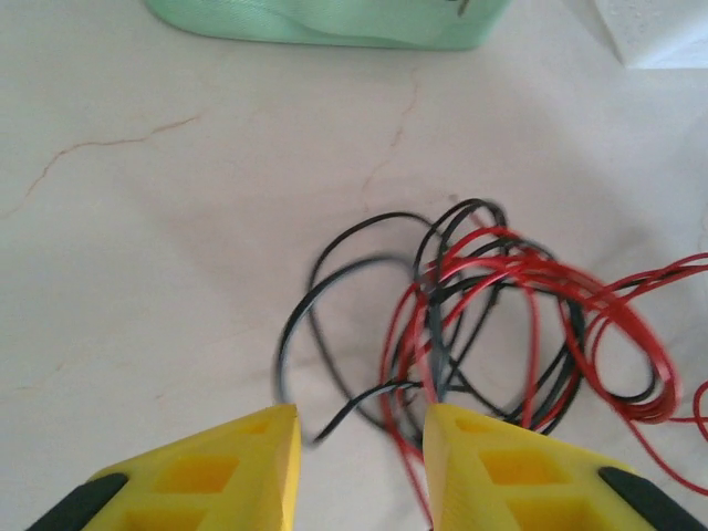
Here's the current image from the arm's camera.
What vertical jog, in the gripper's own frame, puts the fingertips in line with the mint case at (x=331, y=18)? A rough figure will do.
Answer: Up by 9 cm.
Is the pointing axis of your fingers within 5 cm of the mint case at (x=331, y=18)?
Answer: Nope.
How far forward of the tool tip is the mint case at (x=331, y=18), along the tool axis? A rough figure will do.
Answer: 21 cm.
